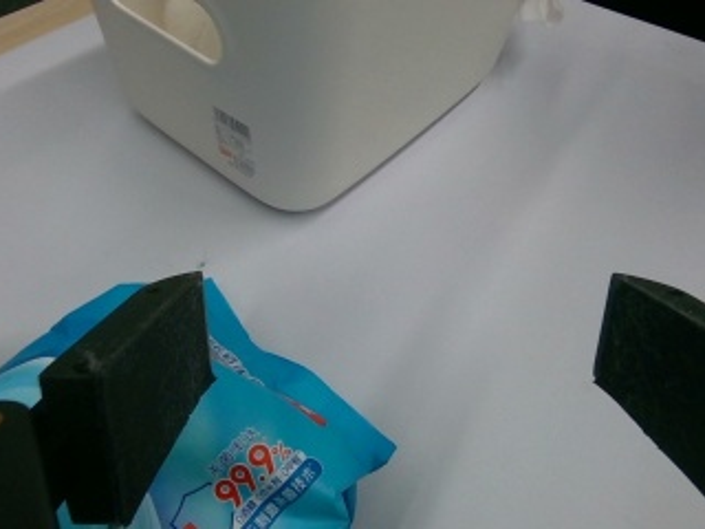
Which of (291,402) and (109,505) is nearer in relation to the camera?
(109,505)

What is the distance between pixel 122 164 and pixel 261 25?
152 mm

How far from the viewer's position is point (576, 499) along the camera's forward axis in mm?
206

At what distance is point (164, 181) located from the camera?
287mm

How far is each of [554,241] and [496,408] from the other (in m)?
0.121

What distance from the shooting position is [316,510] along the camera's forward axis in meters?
0.140

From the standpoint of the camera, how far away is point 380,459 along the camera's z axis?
17.6 cm

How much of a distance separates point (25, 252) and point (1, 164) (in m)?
0.072

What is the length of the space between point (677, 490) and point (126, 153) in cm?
34.5

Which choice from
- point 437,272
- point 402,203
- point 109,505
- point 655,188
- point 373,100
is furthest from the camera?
point 655,188

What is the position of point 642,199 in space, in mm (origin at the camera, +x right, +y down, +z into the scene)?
(200, -45, 325)

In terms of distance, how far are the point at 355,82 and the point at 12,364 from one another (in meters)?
0.172

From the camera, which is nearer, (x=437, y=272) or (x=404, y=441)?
(x=404, y=441)

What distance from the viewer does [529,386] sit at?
23.5cm

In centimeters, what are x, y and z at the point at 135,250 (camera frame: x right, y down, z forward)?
(-11.6, -0.8, 25.7)

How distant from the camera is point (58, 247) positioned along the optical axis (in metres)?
0.253

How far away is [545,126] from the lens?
1.186ft

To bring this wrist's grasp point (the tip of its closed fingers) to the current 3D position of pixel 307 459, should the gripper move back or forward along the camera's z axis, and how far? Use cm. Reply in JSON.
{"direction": "forward", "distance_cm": 3.0}

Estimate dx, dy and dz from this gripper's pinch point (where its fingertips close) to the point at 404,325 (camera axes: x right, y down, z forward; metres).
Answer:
(0.015, 0.024, 0.135)

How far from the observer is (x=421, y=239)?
28.3cm

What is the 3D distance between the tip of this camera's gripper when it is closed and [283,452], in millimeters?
66

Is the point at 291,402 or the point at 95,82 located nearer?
the point at 291,402

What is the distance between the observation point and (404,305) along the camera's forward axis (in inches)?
10.06

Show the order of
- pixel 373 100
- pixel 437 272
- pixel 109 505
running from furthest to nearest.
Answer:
pixel 437 272, pixel 373 100, pixel 109 505

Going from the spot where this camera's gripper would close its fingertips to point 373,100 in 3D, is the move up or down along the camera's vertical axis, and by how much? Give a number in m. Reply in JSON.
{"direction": "up", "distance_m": 0.092}

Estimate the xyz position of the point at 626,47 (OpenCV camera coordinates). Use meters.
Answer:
(0.261, -0.207, 0.447)

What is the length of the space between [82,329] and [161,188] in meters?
0.146
